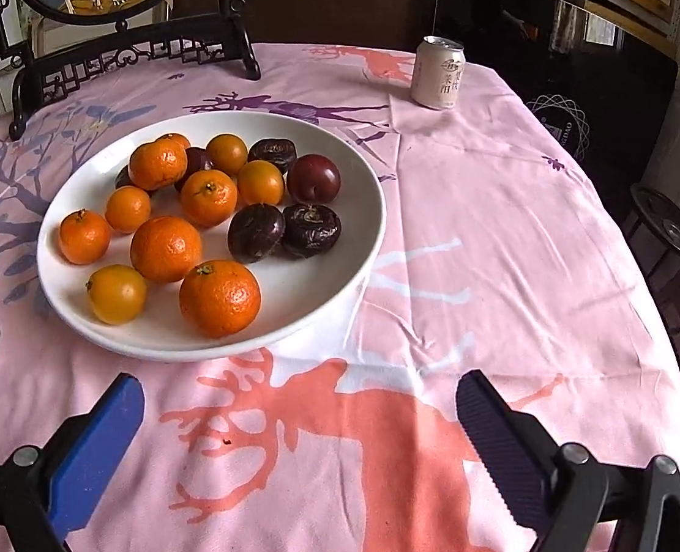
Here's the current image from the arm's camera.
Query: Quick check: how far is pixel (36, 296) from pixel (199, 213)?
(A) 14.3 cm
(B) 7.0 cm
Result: (A)
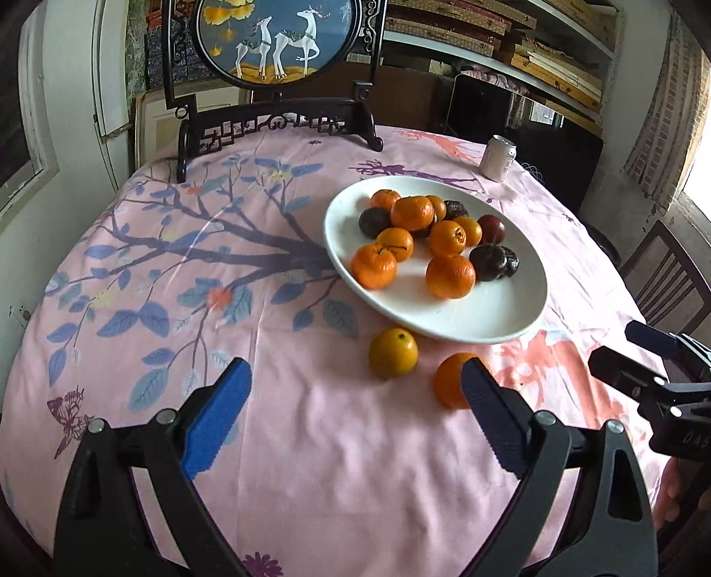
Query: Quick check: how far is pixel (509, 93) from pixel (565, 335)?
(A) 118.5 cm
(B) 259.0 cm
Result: (A)
